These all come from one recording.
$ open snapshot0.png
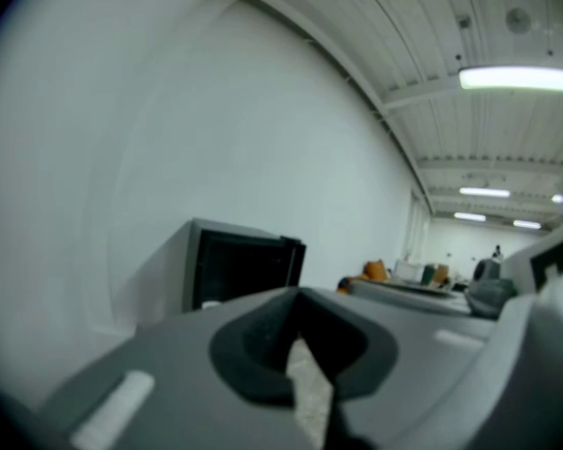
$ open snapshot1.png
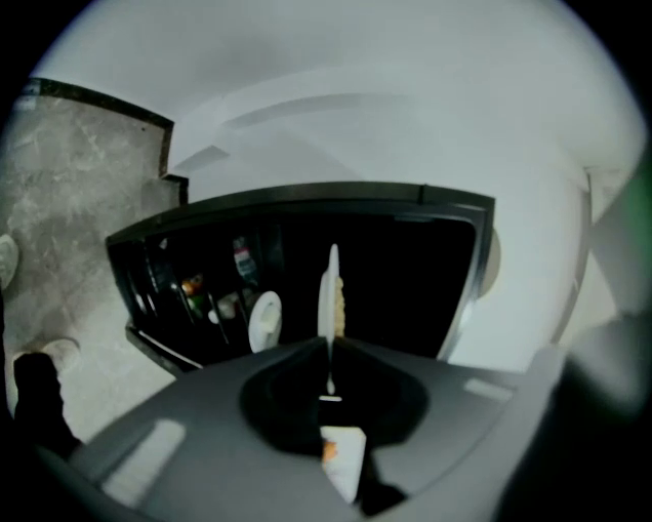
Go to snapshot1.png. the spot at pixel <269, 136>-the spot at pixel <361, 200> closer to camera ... the spot at pixel <361, 200>
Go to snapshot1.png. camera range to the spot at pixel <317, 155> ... 45 cm
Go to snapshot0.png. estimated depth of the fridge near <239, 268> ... 80 cm
